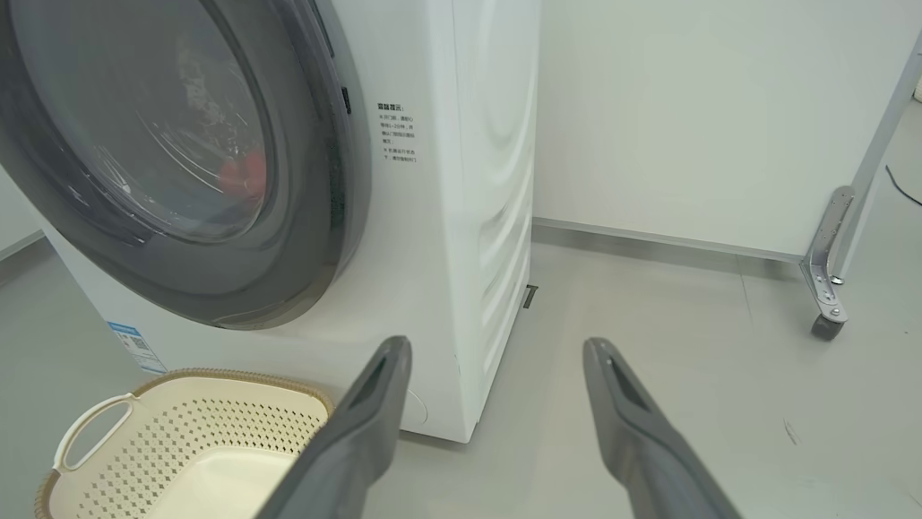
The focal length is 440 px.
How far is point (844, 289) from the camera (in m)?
0.891
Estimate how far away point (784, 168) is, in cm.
77.5
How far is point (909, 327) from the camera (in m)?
0.792
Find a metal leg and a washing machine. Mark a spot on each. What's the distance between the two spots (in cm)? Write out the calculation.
Metal leg: pixel (815, 263), depth ~ 84.6 cm
Washing machine: pixel (305, 154), depth ~ 34.1 cm
Difference across the image ~ 79.7 cm
Depth difference = 84.6 - 34.1 = 50.5 cm
Total distance = sqrt(difference across the image**2 + depth difference**2) = sqrt(79.7**2 + 50.5**2) = 94.4 cm
